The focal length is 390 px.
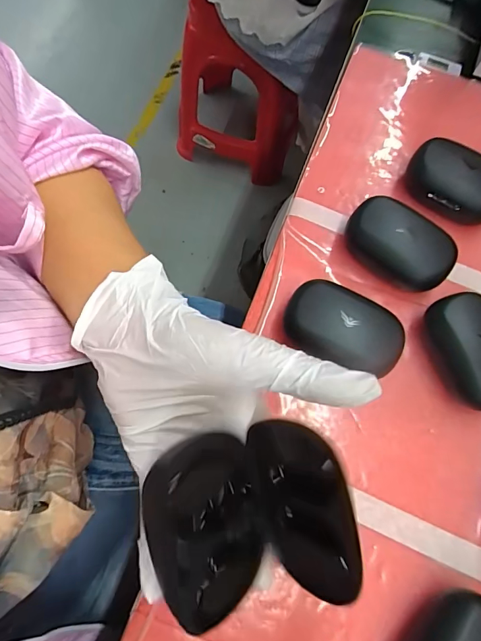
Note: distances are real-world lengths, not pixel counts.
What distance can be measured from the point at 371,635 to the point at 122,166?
0.36 m

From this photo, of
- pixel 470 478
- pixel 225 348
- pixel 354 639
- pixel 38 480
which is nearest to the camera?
pixel 225 348

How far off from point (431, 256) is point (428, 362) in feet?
0.27

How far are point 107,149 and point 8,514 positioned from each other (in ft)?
0.73

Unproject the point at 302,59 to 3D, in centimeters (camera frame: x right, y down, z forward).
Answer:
(13.3, -56.3, 83.5)

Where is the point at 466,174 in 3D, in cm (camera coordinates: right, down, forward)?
(18.5, -12.0, 31.7)

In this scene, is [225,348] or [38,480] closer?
[225,348]

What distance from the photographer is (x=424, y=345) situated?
0.30 m

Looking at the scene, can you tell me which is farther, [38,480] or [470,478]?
[470,478]

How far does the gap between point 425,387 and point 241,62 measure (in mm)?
906

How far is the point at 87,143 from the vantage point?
25.2 cm

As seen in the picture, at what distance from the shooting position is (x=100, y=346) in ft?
0.65

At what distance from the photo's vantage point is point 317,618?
24.4 cm

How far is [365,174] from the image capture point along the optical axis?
0.36 m

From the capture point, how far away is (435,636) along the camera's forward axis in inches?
8.80

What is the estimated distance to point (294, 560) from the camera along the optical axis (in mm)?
196

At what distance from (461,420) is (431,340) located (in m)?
0.06

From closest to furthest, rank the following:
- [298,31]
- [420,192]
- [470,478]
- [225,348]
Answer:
[225,348]
[470,478]
[420,192]
[298,31]

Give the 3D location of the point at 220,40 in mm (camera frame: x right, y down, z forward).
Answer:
(-47, -659, 911)

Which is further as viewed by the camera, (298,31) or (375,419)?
(298,31)

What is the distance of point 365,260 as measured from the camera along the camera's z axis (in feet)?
1.03

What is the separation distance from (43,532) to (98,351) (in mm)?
112

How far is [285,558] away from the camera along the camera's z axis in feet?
0.65
